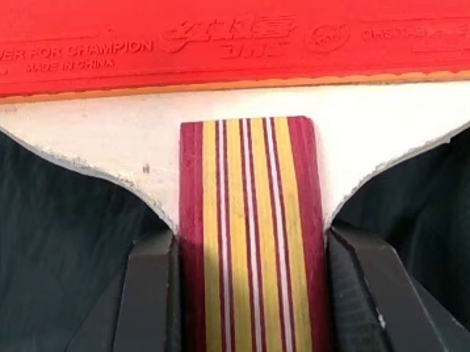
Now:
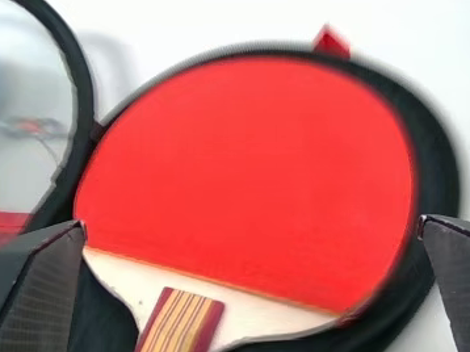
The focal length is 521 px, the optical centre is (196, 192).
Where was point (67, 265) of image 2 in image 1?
on the gripper
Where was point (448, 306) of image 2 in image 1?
on the gripper
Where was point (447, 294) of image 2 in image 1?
on the gripper
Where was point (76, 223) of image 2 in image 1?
on the gripper
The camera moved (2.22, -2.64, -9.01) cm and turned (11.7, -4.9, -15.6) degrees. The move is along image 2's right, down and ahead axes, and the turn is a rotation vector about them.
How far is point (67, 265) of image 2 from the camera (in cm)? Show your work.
Match in image 1: it moves with the camera, so can't triangulate
Estimated depth ≈ 9.6 cm
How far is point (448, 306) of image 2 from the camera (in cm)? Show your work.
Match in image 1: it moves with the camera, so can't triangulate
Estimated depth ≈ 9.7 cm
